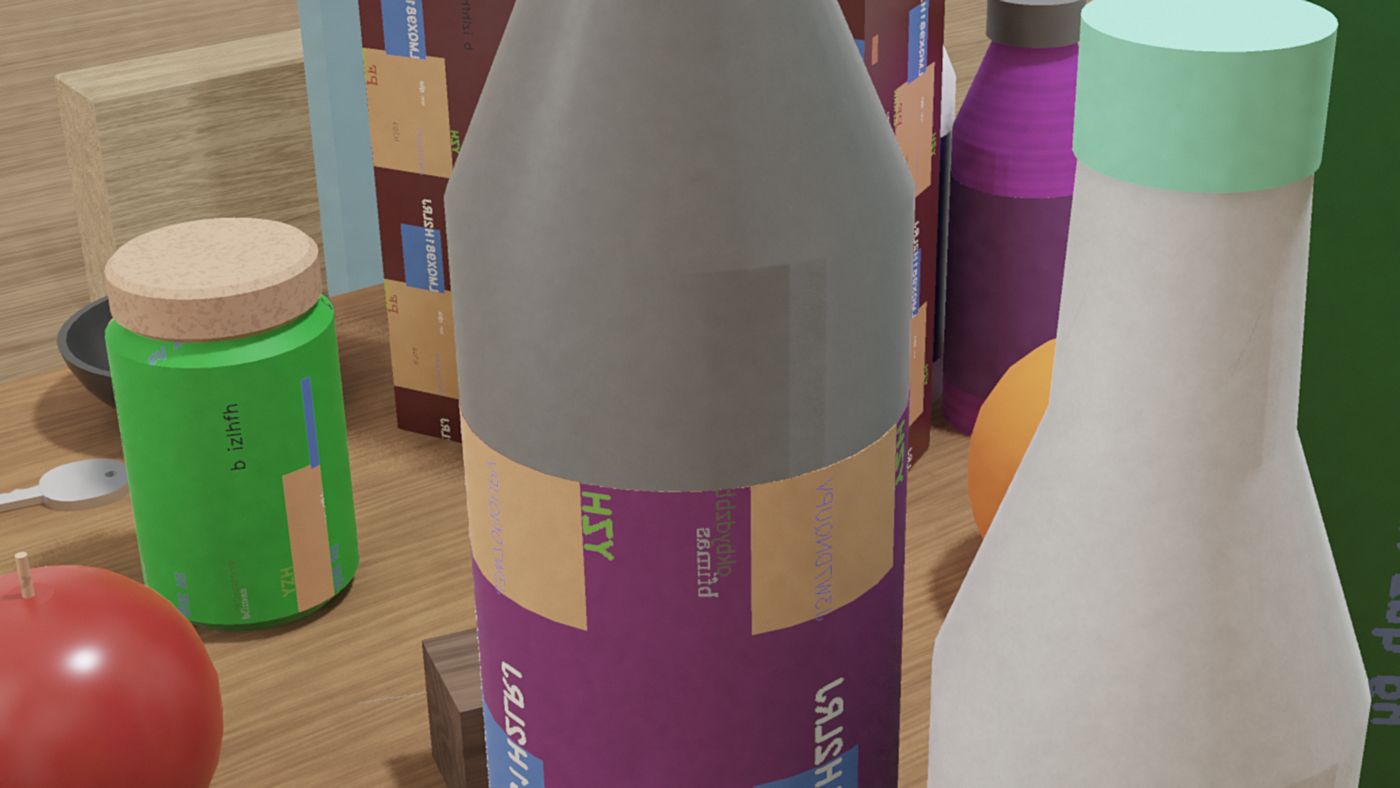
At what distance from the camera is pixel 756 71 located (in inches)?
11.44

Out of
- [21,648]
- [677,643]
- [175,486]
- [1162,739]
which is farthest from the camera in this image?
[175,486]

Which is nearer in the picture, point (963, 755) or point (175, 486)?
point (963, 755)

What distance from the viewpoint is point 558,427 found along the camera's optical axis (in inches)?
12.04

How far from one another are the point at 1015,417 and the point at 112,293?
9.35 inches

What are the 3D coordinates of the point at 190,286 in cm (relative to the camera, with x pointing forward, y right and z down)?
(50.8, -13.0, -2.7)

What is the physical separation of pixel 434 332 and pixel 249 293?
133 mm

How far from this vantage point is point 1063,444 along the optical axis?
0.848 feet

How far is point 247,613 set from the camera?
21.37 inches

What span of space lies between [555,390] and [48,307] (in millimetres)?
2386

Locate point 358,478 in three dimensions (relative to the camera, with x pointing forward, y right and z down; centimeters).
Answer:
(63.3, -10.8, 2.7)

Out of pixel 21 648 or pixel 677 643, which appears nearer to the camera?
pixel 677 643

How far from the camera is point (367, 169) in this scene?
1896mm

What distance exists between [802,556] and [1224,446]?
85 mm

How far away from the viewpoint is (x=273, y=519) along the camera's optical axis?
1.752 feet

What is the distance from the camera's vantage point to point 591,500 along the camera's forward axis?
1.012 ft

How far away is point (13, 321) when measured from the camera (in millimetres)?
2506
